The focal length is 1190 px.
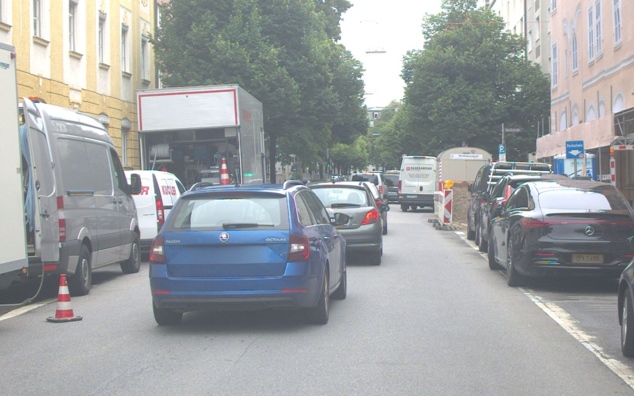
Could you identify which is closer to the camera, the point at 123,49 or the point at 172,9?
the point at 123,49

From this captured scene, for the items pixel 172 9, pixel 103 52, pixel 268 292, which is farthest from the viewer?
pixel 172 9

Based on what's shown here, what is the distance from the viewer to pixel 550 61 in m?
62.6

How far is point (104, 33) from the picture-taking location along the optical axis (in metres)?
42.4

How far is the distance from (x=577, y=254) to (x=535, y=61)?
51542 millimetres

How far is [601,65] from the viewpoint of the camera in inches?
1757

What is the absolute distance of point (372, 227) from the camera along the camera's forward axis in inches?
799

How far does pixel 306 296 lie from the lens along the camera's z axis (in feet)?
36.1

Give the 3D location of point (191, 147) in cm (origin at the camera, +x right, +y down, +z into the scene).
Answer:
(-335, -134, 3183)

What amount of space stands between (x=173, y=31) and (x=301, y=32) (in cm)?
532

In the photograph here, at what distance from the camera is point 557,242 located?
1576 cm

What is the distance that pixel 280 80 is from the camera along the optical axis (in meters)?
45.6

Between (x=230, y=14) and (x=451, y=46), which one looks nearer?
(x=230, y=14)

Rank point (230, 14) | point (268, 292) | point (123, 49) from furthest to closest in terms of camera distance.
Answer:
point (230, 14)
point (123, 49)
point (268, 292)

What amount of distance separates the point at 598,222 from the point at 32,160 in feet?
24.8

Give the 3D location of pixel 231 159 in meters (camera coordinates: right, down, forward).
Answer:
(-2.29, -1.03, 31.91)

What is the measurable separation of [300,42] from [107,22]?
9876mm

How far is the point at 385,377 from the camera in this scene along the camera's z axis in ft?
29.9

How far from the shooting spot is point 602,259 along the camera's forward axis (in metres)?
15.8

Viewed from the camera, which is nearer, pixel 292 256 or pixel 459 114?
pixel 292 256

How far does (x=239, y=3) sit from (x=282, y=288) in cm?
3987

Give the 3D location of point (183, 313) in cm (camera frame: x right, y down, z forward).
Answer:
(-126, 109, 1127)

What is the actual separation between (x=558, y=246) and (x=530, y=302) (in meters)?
1.28
